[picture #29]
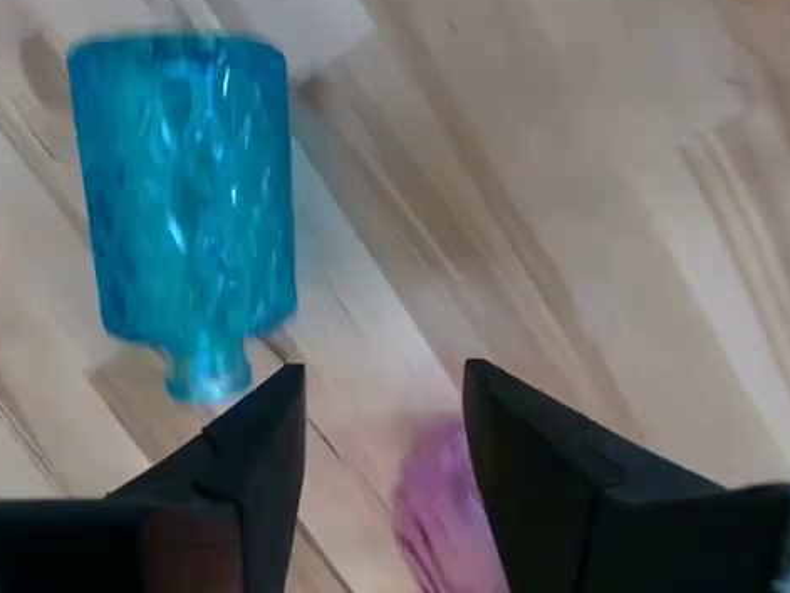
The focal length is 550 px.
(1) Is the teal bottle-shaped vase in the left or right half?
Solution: Left.
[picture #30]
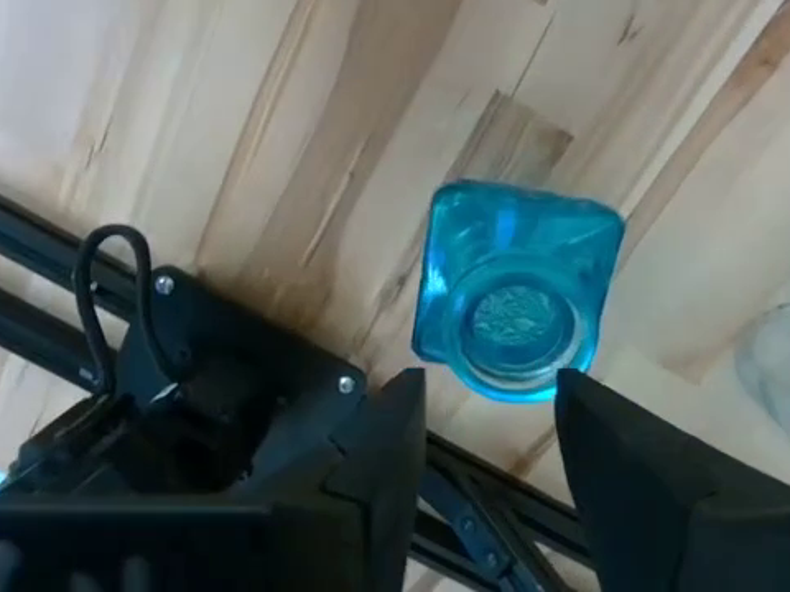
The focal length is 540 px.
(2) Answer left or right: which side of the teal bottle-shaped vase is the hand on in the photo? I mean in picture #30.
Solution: Left.
